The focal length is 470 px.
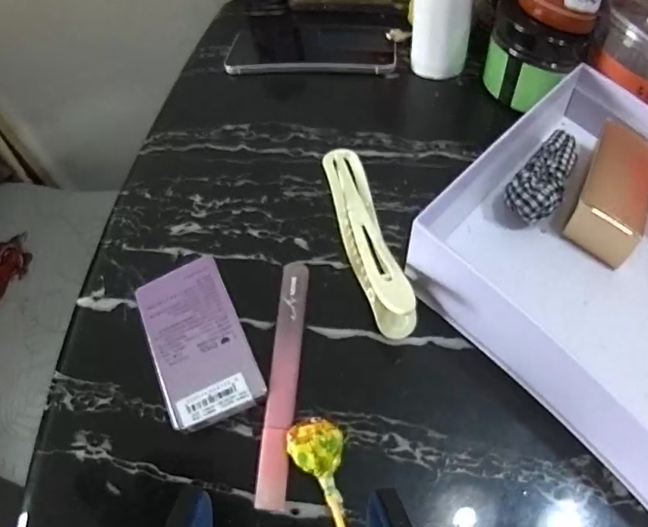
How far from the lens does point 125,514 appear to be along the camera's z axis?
0.205 m

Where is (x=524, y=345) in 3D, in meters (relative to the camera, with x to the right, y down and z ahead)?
(0.096, 0.035, 0.206)

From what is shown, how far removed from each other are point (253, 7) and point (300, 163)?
25.1 centimetres

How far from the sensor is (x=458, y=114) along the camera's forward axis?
0.338 meters

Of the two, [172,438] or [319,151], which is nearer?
[172,438]

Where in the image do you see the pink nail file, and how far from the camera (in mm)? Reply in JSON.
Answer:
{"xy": [286, 386], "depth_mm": 226}

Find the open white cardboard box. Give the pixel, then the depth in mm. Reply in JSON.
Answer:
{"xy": [588, 344], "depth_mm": 237}

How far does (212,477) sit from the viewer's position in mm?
214

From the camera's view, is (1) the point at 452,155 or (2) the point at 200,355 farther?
(1) the point at 452,155

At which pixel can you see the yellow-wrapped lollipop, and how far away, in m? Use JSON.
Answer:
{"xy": [319, 458], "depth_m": 0.198}

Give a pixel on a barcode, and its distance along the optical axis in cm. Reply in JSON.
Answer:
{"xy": [212, 401], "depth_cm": 21.9}

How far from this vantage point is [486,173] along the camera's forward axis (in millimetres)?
258

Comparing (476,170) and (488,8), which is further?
(488,8)

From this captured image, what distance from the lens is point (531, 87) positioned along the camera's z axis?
308 millimetres

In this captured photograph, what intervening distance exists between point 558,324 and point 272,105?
255 millimetres

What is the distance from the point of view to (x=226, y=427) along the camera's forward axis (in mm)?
228

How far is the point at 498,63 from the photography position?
1.043 feet

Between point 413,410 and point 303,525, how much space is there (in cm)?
8.0

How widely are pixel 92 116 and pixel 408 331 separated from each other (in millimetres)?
654

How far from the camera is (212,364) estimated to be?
0.230m

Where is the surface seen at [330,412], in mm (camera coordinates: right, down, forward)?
(4, 75, 229)
